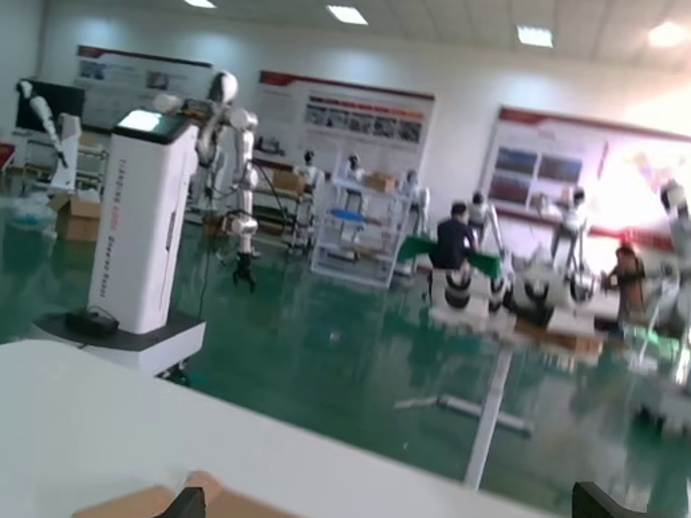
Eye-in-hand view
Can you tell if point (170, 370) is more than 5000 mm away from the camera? no
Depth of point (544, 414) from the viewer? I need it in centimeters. Around 303.5 cm.
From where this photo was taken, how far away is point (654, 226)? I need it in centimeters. 558.9 cm.
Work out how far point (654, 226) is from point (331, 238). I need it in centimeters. Around 357.8 cm.
